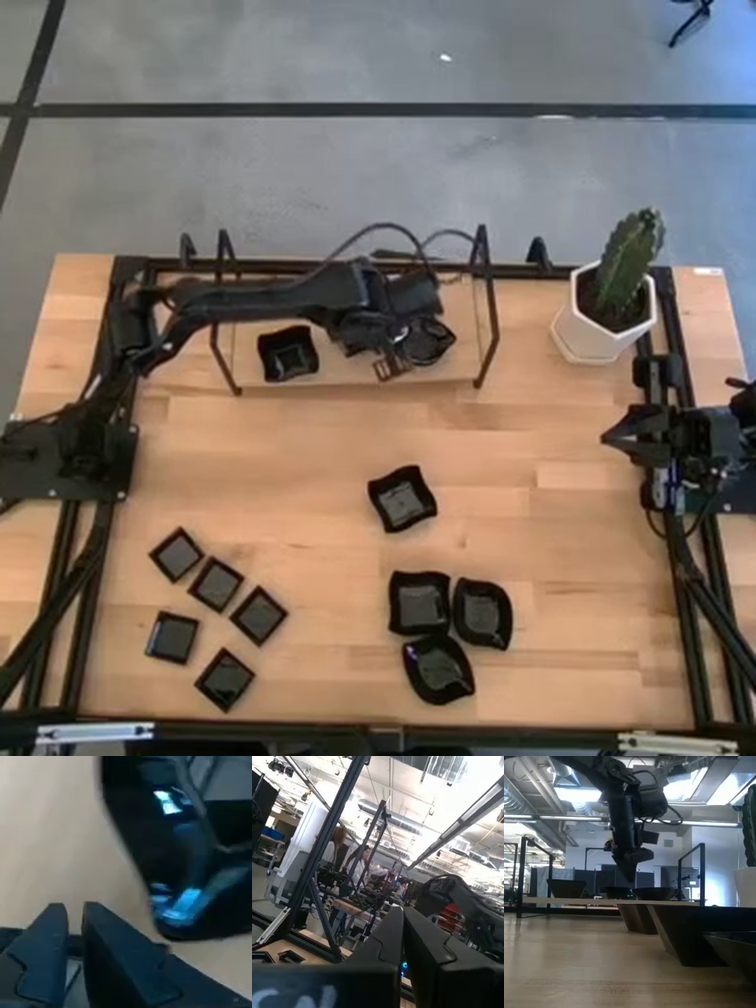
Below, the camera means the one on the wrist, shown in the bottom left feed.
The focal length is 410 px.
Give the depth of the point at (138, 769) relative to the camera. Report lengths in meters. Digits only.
0.121
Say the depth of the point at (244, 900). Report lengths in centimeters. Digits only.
11.8
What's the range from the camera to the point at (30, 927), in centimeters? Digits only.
8.6
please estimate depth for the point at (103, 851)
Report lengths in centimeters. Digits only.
15.9
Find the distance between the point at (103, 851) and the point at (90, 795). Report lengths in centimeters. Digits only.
2.3
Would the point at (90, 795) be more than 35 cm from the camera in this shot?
no
